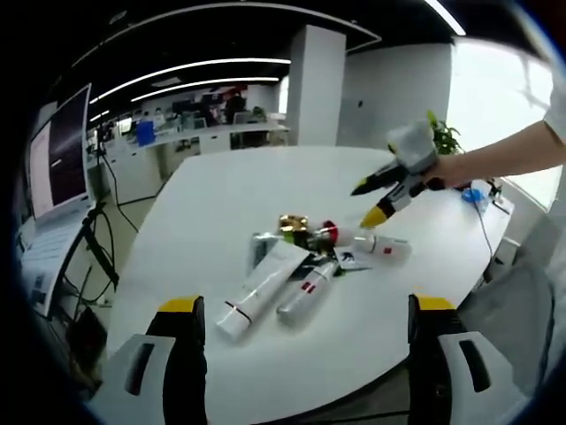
Operator: Distance from the point at (248, 371) to the point at (231, 195)?
a. 150.0 cm
b. 82.8 cm
c. 45.7 cm
d. 271.5 cm
Robot: c. 45.7 cm
Operator: Are the camera and the point at (190, 119) less than 220 cm apart?
a. No
b. Yes
Robot: a. No
Operator: Camera-to-point at (248, 371) range?
a. 15.5 cm
b. 32.0 cm
c. 66.1 cm
d. 136.5 cm
Robot: a. 15.5 cm
Operator: Depth check: which is nearer the camera, the point at (355, 143) or the point at (290, 239)?
a. the point at (290, 239)
b. the point at (355, 143)
Robot: a. the point at (290, 239)
